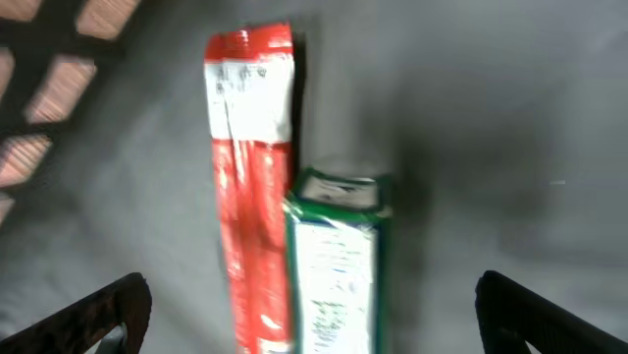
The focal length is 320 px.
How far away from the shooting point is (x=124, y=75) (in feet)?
0.393

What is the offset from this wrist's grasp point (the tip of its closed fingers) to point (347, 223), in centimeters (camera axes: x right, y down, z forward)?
(1.1, -2.0, 0.3)

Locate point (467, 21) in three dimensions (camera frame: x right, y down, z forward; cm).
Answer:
(4.8, -4.9, 9.9)

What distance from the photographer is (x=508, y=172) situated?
10.6cm

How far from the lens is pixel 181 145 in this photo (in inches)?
5.19

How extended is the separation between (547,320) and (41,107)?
0.166m

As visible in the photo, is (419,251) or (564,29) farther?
(419,251)

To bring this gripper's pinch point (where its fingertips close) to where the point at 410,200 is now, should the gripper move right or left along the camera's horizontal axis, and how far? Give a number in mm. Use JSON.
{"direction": "right", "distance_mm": 36}

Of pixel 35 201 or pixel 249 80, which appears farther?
pixel 35 201

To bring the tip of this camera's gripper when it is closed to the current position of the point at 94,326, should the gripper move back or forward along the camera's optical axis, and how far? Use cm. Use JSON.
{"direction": "back", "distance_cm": 2.2}

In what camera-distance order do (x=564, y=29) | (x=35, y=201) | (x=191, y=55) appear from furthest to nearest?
(x=35, y=201) → (x=191, y=55) → (x=564, y=29)

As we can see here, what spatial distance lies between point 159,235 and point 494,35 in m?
0.157

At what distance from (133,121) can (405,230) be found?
117mm

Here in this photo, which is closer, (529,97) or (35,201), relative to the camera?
(529,97)

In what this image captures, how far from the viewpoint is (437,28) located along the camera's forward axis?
0.331ft

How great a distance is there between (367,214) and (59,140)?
13.0cm

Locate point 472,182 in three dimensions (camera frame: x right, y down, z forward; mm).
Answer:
(55, 2, 110)

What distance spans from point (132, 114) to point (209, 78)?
44 mm

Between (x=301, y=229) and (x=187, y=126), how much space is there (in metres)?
0.065

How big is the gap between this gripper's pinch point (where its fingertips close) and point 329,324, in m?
0.025

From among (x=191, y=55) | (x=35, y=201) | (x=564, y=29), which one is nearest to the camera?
(x=564, y=29)

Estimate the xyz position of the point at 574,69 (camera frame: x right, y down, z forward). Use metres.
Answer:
(0.079, -0.033, 0.095)

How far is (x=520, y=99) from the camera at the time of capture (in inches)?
3.94

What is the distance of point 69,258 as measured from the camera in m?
0.167

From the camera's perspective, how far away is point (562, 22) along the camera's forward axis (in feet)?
0.307

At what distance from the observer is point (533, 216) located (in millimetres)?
109

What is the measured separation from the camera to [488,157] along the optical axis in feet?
0.349
